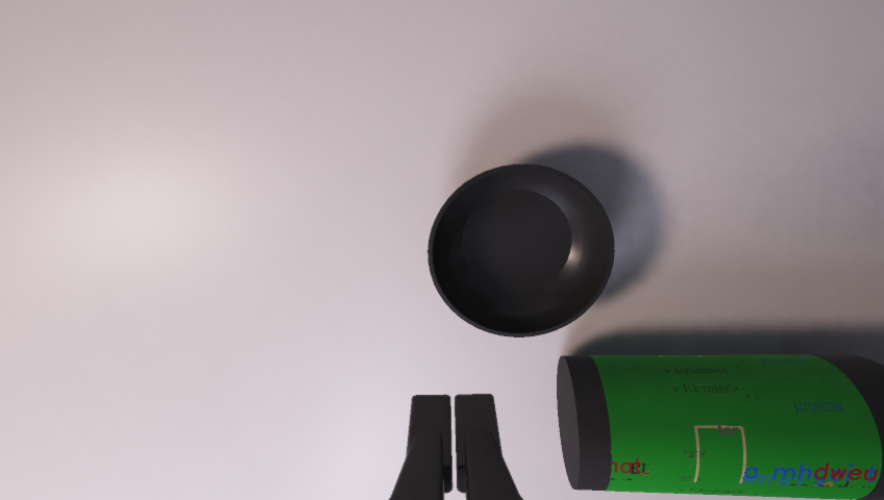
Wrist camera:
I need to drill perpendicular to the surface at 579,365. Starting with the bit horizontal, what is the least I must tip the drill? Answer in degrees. 4 deg
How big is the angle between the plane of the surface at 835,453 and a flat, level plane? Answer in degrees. 19 deg
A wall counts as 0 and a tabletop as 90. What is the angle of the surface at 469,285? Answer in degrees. 49 deg
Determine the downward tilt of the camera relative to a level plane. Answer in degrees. 70 deg
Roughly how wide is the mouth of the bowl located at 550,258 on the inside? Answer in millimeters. 90 mm
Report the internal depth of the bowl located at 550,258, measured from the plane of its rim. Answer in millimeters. 23 mm
